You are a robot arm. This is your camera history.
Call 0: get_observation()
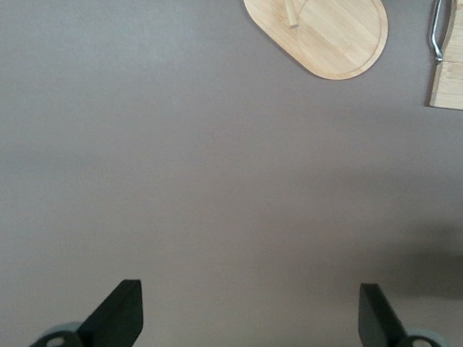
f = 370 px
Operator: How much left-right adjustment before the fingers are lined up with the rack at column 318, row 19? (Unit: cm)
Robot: right by 7.1
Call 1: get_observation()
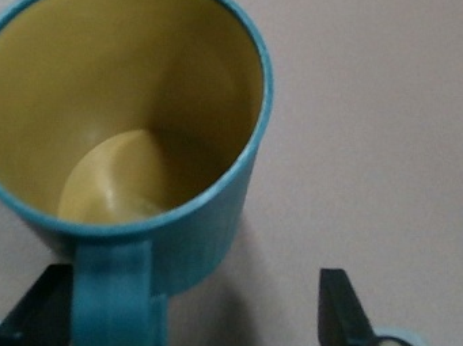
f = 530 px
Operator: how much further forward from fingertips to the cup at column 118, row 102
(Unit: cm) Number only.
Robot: 5.3
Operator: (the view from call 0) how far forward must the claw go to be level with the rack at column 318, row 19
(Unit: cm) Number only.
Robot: 36.9
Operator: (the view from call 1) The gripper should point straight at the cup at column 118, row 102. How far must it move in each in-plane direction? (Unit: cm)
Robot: left by 3.4 / up by 5.9
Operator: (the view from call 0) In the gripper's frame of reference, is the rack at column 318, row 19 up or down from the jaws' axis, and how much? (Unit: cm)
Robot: up by 23.0
